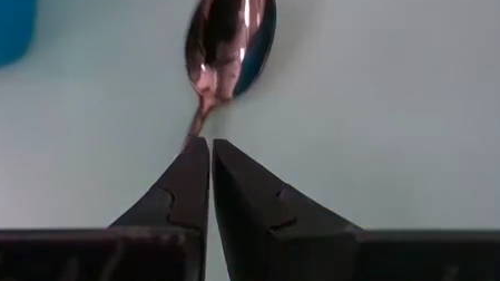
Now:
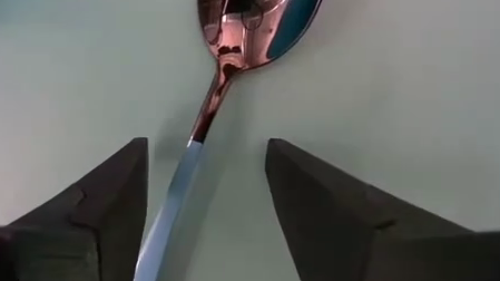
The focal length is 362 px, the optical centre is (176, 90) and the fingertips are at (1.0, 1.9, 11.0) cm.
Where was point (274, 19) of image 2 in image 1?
[236, 69]
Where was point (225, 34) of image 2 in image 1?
[202, 79]
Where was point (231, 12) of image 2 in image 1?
[206, 66]
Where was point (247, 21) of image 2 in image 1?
[215, 70]
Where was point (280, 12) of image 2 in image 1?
[239, 65]
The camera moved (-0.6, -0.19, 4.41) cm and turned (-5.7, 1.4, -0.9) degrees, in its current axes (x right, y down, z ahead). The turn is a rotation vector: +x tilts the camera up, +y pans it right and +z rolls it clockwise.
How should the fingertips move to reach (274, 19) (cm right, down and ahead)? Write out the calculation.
In image 1: (236, 69)
Lens distortion: small
With the camera's turn undone = (236, 69) rotated by (5.7, -1.4, 0.9) degrees = (228, 34)
Parallax in x = 228 - 274 = -46 px
Pixels from centre = 228 - 176 = 52 px
Depth = (focal length * move right - pixels from centre * move ahead) / parallax = (362 * (-0.6) - 52 * 4.41) / (-46) = (-217.2 - 229.32) / (-46) = -446.52 / (-46) = 9.7 cm
Right of the camera = (x - centre x) * depth / focal length = (274 - 176) * 9.7 / 362 = 2.6 cm
Down from the camera = (y - centre y) * depth / focal length = (19 - 90) * 9.7 / 362 = -1.9 cm
Offset = (right, down, depth) - fingertips = (2.6, -1.9, 9.7) - (1.0, 1.9, 11.0) = (1.6, -3.8, -1.3) cm
Between the fingers? no
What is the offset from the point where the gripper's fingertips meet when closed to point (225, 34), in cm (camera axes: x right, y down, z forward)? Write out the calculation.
In image 1: (202, 79)
Lens distortion: small
With the camera's turn undone = (202, 79) rotated by (5.7, -1.4, 0.9) degrees = (194, 43)
Parallax in x = 194 - 225 = -31 px
Pixels from centre = 194 - 176 = 18 px
Depth = (focal length * move right - pixels from centre * move ahead) / parallax = (362 * (-0.6) - 18 * 4.41) / (-31) = (-217.2 - 79.38) / (-31) = -296.58 / (-31) = 9.6 cm
Right of the camera = (x - centre x) * depth / focal length = (225 - 176) * 9.6 / 362 = 1.3 cm
Down from the camera = (y - centre y) * depth / focal length = (34 - 90) * 9.6 / 362 = -1.5 cm
Offset = (right, down, depth) - fingertips = (1.3, -1.5, 9.6) - (1.0, 1.9, 11.0) = (0.3, -3.4, -1.4) cm
Between the fingers? no
